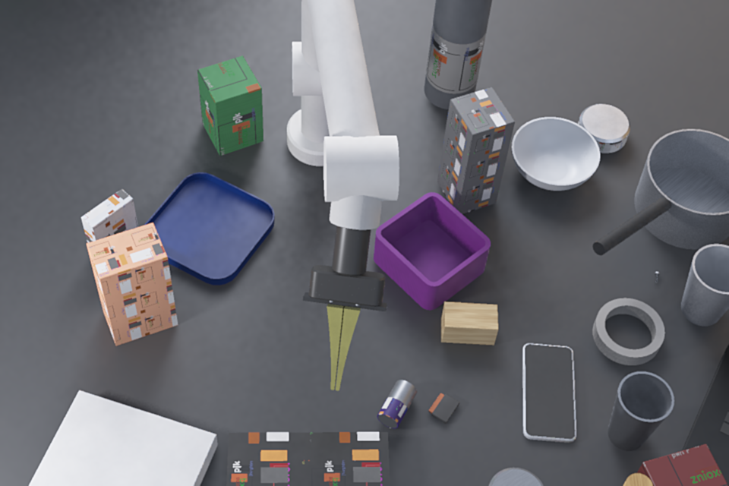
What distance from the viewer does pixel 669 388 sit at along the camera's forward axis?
5.129 feet

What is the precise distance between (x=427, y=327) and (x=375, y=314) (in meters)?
0.080

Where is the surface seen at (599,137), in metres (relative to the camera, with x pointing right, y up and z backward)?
(0.386, 0.174, -1.918)

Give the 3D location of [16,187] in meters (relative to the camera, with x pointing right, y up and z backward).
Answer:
(-0.549, 0.087, -1.843)

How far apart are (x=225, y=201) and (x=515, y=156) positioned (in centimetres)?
47.3

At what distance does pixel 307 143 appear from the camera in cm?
188.0

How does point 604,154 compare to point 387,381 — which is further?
point 604,154

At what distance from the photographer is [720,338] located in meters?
1.747

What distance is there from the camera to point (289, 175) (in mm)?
1884

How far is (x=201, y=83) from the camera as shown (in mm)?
1840

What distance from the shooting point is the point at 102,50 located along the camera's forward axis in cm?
202.3

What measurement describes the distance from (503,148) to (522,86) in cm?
30.3

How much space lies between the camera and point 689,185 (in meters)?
1.908

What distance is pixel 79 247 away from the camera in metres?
1.784

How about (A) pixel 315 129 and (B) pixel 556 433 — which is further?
(A) pixel 315 129

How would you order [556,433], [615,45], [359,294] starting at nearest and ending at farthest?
[359,294], [556,433], [615,45]

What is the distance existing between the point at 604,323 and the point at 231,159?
2.124 ft
